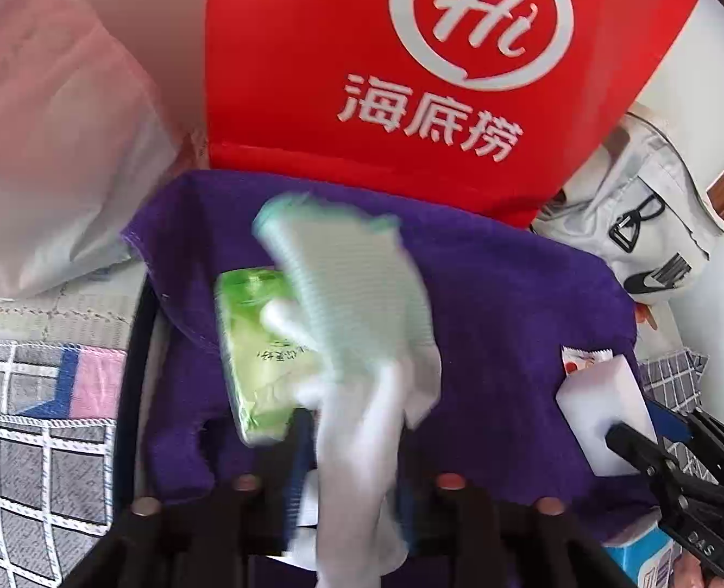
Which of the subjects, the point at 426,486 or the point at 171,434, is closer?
the point at 426,486

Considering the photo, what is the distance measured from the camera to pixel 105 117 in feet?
0.321

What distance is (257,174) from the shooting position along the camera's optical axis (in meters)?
0.166

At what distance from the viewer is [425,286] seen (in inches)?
7.83

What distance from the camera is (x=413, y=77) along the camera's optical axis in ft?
0.421

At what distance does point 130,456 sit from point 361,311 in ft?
0.345

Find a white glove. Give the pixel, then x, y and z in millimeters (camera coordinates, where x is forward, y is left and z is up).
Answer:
[353, 369], at (107, 3, -25)

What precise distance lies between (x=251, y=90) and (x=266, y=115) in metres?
0.017

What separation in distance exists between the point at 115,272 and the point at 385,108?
16.7 centimetres

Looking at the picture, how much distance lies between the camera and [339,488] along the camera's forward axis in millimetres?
87

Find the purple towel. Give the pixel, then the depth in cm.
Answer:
[505, 337], 20.1 cm

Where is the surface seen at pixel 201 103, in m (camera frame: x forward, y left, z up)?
(0.144, 0.084, 0.106)

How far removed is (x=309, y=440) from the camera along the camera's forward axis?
0.094m

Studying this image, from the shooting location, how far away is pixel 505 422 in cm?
17.0

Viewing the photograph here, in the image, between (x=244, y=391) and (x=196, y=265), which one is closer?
(x=244, y=391)

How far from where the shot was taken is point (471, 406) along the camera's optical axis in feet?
0.554

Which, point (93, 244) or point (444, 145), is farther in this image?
point (444, 145)

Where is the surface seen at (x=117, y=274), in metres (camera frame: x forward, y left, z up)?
(0.151, 0.137, 0.015)

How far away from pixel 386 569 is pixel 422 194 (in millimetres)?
189
